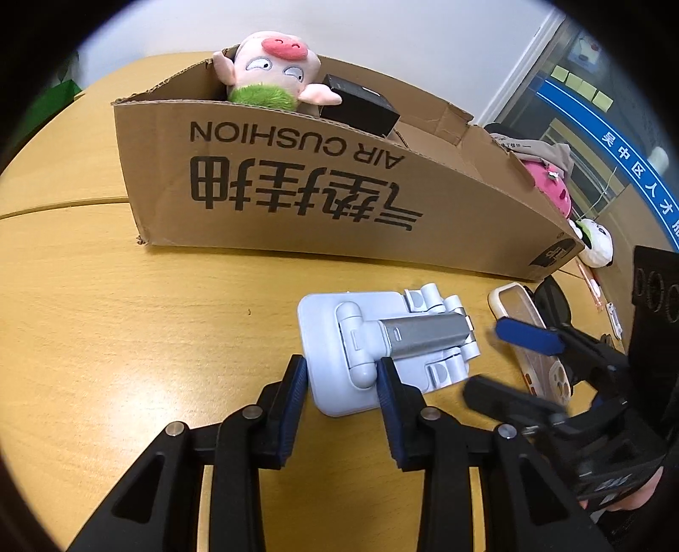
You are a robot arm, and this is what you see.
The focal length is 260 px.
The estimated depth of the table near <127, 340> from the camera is 10.0 cm.
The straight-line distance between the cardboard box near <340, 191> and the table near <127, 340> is 13.4 cm.
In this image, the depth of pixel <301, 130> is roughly 9.0 cm.
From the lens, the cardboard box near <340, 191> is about 12.2 cm away.
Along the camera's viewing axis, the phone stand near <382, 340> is 12.5 cm out.
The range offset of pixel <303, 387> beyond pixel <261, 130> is 2.0 cm.
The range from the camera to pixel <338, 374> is 11.9 cm.
